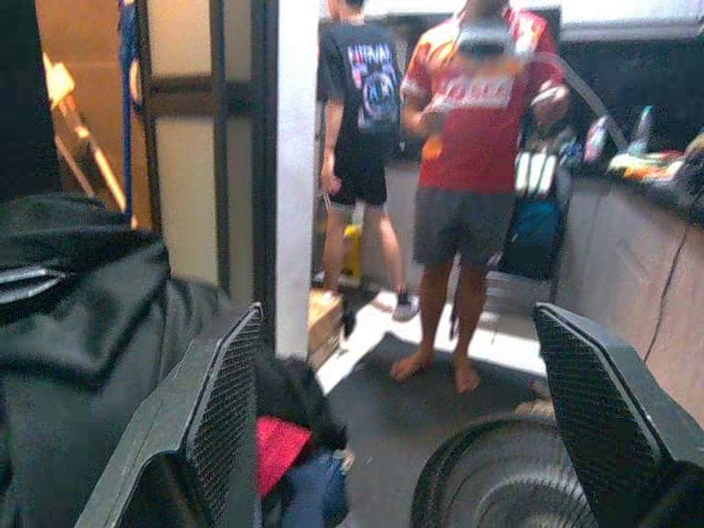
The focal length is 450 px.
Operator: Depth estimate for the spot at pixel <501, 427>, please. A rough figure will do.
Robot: About 0.56 metres from the camera.
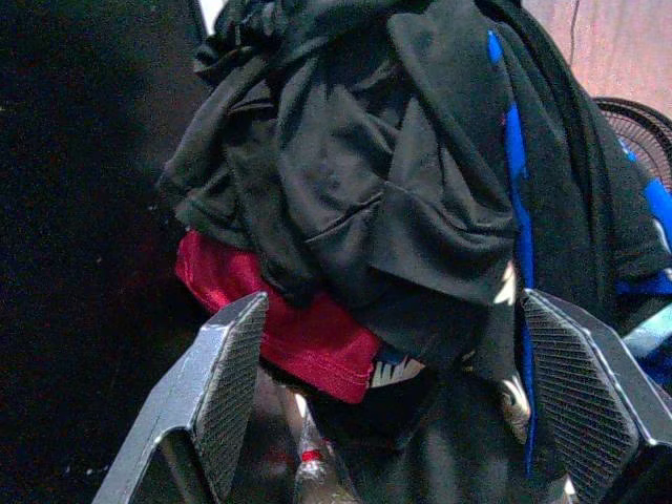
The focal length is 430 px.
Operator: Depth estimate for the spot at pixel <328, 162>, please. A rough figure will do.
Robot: About 0.23 metres from the camera.
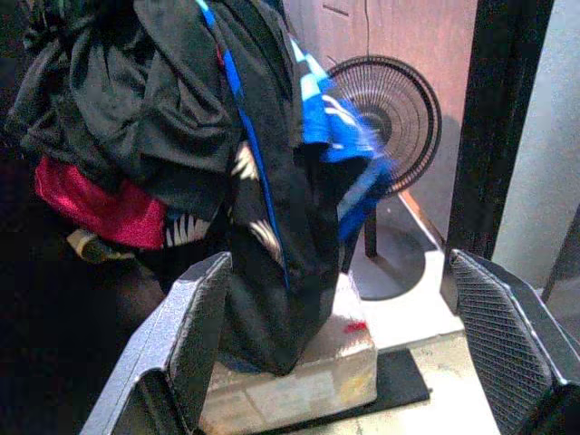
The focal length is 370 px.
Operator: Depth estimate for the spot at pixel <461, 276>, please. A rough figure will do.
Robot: About 0.10 metres from the camera.
